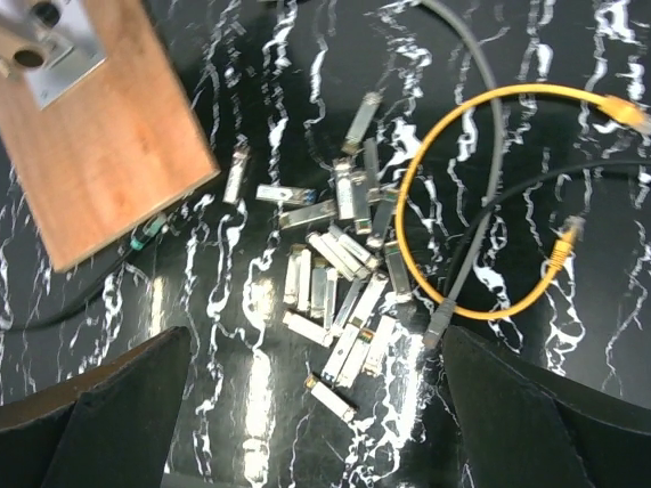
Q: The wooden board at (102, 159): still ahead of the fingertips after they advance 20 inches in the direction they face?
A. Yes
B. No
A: B
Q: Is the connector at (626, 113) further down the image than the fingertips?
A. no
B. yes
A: A
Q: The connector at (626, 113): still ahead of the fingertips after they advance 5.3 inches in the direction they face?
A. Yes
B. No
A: A
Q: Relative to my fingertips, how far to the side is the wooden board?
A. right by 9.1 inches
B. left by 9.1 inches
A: B
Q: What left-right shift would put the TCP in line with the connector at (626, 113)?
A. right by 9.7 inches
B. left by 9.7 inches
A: A
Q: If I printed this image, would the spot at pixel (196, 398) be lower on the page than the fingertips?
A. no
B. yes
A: B
